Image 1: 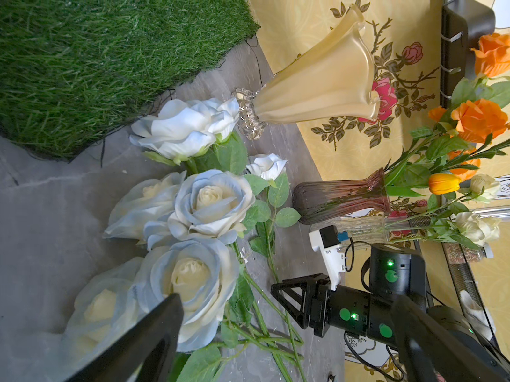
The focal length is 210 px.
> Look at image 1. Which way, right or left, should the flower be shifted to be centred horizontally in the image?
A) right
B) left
B
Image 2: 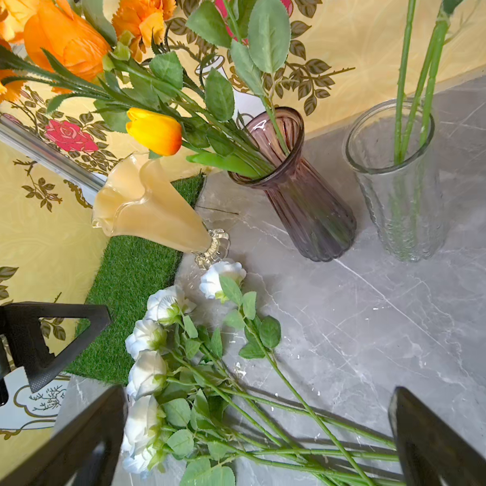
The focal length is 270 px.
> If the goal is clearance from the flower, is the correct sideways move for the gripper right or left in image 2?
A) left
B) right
B
